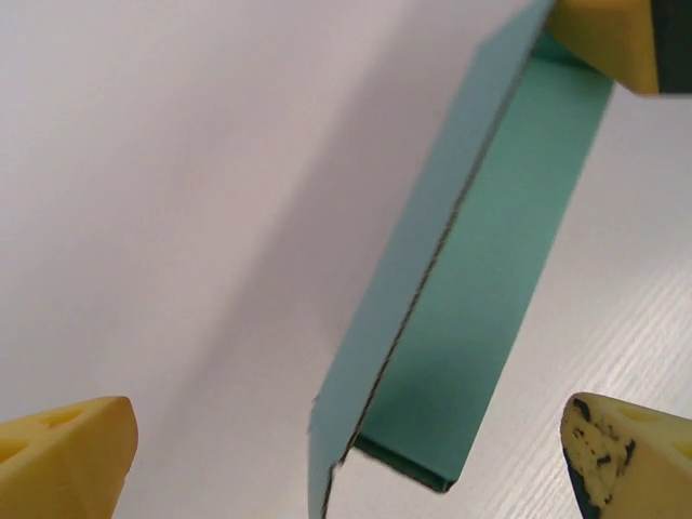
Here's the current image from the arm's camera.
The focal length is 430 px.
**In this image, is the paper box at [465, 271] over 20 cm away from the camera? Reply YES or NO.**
NO.

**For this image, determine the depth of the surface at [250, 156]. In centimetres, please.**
27.4 cm.

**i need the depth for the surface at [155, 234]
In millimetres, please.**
274 mm.

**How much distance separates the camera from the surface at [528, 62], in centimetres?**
15.3 cm.

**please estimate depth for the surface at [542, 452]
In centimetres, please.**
22.0 cm.

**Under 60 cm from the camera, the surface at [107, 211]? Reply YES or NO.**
YES.

